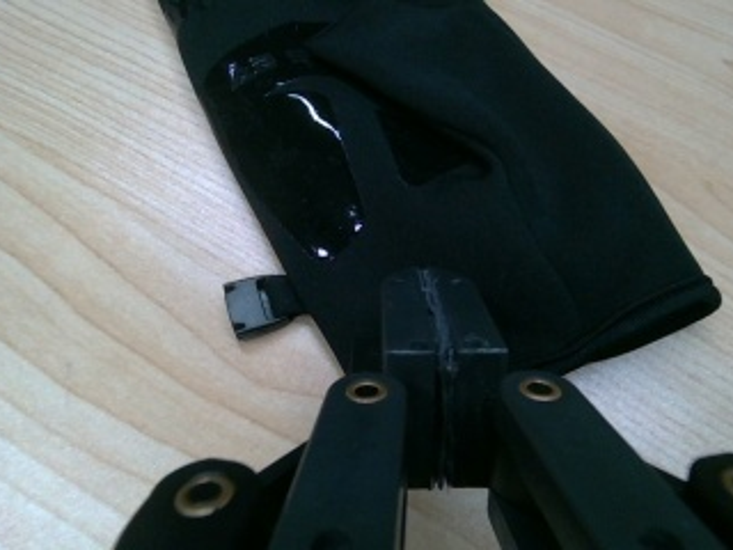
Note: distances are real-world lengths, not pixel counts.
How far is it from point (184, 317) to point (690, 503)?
4.07 inches

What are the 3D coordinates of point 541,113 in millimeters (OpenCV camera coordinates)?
(46, -42, 129)

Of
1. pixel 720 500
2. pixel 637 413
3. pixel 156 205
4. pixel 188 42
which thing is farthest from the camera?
pixel 188 42

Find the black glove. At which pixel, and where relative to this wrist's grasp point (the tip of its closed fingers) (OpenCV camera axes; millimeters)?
[493, 195], offset (16, -24, -4)

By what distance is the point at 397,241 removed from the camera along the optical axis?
0.103 meters

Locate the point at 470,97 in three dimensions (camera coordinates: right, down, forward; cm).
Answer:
(2.7, -4.6, 12.7)

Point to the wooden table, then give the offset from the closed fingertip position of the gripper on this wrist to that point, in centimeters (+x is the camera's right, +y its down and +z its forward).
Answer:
(44, 285), offset (-9.0, -0.4, 0.9)

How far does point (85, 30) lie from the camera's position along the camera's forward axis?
0.529 feet

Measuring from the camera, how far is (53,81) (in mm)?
151

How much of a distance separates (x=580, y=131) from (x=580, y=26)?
69mm

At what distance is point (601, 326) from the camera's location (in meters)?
0.092

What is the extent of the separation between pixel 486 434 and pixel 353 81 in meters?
0.101

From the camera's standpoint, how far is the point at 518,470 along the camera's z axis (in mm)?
63

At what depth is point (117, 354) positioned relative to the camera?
114 mm

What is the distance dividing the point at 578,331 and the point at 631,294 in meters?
0.028

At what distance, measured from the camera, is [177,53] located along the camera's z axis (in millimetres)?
158

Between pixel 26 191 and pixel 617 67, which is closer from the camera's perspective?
pixel 26 191

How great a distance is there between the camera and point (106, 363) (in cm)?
11.3

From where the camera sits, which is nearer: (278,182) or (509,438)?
(509,438)
